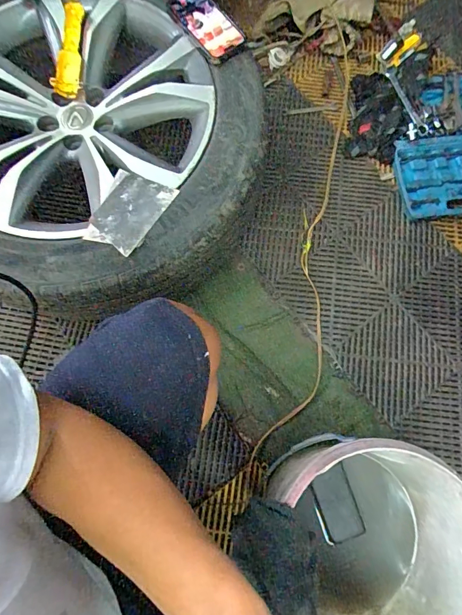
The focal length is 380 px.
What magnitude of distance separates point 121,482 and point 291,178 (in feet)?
2.64

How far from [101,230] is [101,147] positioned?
195 mm

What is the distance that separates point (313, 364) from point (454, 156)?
2.036 feet

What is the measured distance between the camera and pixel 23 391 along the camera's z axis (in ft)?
1.08

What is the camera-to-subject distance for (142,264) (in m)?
0.65

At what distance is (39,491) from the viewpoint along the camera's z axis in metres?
0.34

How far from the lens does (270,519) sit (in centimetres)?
48.8

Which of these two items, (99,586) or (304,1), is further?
(304,1)

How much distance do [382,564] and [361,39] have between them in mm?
1174

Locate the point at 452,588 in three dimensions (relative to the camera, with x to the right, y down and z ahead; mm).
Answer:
(322, 407, 552)

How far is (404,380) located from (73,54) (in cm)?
93.6

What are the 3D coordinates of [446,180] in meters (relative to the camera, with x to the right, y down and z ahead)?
(0.520, -0.306, 0.909)

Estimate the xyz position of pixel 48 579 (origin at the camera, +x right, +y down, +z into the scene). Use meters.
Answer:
(-0.158, 0.236, 0.340)

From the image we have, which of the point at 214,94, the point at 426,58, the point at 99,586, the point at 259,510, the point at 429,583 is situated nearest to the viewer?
the point at 99,586

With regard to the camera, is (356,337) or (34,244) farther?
(356,337)

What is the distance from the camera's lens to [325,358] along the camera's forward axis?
841 mm

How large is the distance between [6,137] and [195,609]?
2.721ft

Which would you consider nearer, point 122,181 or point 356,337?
point 122,181

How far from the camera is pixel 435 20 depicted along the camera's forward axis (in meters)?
1.03

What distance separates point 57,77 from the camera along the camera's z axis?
76.5 centimetres

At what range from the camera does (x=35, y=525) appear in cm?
37.0

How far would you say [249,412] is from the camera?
2.691 ft

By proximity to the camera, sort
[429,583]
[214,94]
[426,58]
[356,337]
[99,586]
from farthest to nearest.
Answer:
[426,58], [356,337], [214,94], [429,583], [99,586]
